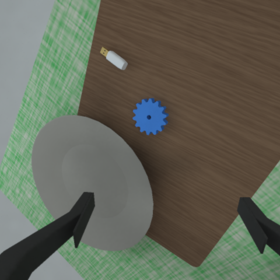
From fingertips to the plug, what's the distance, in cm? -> Approximately 19.8 cm.
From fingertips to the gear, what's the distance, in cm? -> Approximately 14.7 cm.
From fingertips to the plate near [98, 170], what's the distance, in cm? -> Approximately 22.2 cm.
